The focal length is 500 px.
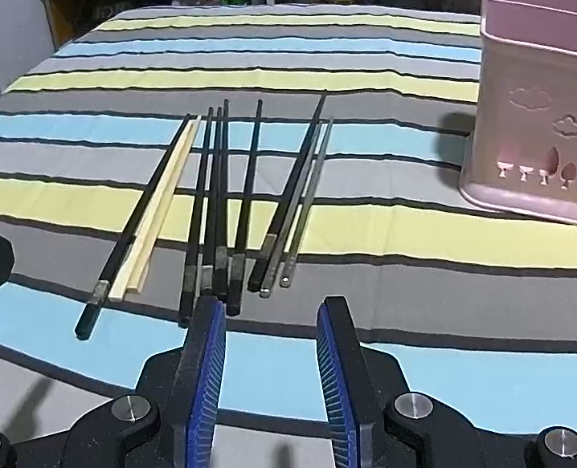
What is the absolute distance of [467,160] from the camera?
1.090 feet

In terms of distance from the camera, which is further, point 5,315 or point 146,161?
point 146,161

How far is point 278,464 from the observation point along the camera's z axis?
185mm

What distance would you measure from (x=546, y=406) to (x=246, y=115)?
318 mm

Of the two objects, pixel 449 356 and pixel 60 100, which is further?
pixel 60 100

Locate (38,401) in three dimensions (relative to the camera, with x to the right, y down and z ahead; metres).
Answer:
(-0.119, 0.084, 0.208)

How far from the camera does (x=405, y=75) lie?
0.452m

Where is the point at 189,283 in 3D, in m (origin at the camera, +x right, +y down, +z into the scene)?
(-0.053, 0.027, 0.264)

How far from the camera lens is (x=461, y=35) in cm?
55.3

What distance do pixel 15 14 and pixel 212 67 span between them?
114.6 cm

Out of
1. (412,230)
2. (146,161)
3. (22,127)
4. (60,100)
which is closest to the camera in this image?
(412,230)

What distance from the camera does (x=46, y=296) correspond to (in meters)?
0.261

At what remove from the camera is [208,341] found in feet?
0.335

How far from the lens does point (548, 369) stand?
20.5 centimetres

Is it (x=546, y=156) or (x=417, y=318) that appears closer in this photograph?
(x=417, y=318)

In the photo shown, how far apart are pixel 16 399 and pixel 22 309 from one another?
62 mm

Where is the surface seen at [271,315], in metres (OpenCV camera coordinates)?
(-0.008, 0.041, 0.247)

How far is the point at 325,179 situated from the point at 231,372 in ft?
0.518

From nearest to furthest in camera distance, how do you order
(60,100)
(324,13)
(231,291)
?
(231,291) < (60,100) < (324,13)

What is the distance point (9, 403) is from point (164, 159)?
0.216 metres

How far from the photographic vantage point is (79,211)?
321mm

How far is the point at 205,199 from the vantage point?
322 millimetres

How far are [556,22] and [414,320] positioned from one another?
0.200 m
